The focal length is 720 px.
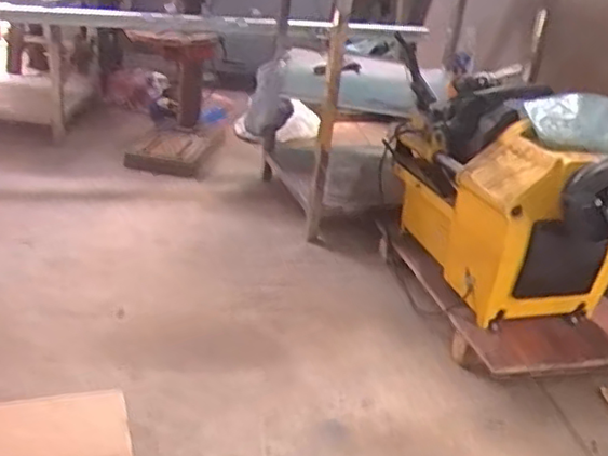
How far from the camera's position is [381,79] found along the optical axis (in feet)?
6.800

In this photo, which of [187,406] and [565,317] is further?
[565,317]

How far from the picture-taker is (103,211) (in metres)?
1.907

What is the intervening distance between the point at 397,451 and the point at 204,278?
632 mm

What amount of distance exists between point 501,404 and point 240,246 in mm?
740

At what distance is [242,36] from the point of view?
2203 mm

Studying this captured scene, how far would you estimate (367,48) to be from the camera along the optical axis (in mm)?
2711

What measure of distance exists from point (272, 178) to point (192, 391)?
2.963 feet

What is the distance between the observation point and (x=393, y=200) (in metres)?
1.976

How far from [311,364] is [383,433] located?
21.6cm

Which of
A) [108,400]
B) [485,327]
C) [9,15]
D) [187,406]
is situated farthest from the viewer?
[9,15]

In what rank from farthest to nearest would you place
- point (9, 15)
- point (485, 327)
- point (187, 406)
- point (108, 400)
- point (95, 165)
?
point (95, 165)
point (9, 15)
point (485, 327)
point (187, 406)
point (108, 400)

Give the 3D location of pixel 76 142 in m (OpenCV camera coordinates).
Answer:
(-0.702, -0.265, 2.229)

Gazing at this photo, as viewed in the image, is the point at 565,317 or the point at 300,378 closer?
the point at 300,378

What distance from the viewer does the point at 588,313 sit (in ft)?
5.263

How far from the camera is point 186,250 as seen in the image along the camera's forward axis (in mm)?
1798

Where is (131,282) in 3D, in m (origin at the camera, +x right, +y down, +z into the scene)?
(-0.395, 0.124, 1.660)

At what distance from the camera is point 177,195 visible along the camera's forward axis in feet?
6.715

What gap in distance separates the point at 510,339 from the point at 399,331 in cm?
24.2

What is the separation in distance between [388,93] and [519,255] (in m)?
0.791

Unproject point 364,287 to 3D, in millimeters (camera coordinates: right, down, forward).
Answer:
(147, 146, 1764)

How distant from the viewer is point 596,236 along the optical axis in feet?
4.684

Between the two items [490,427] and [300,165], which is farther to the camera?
[300,165]
